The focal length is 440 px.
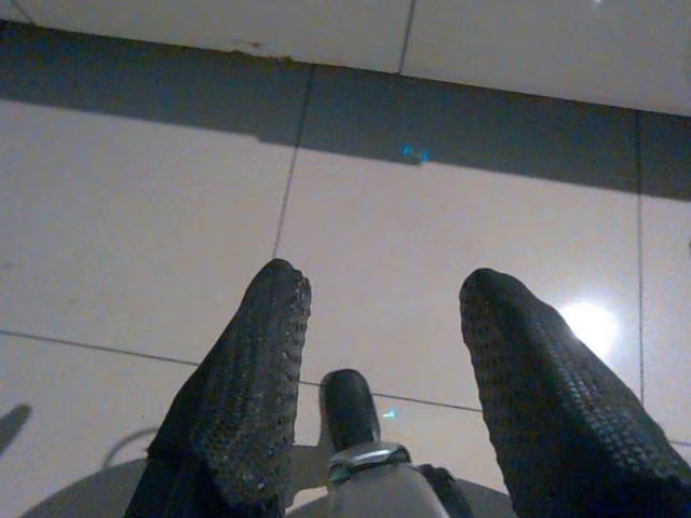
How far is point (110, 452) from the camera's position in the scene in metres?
0.577

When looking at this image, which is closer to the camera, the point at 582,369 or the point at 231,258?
the point at 582,369

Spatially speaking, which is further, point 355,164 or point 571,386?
point 355,164

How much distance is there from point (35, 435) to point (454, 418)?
0.568 m

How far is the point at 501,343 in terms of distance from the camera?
0.078 metres

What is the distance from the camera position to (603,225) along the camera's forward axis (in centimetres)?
68.7

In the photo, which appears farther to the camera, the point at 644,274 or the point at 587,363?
the point at 644,274

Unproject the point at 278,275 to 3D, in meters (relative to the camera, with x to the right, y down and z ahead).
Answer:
(-0.014, 0.003, 0.086)

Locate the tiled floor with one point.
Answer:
(139, 236)

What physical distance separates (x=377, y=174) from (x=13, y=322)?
0.580 meters

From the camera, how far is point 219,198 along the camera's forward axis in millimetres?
683

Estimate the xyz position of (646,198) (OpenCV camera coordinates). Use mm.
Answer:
(480, -98, 700)

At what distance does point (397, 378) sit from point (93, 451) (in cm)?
42.0

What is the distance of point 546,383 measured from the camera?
0.065 meters

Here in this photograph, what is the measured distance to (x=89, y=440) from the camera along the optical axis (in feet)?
1.910

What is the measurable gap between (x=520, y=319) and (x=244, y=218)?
634 mm

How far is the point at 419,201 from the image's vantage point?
683mm

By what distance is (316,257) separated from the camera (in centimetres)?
65.9
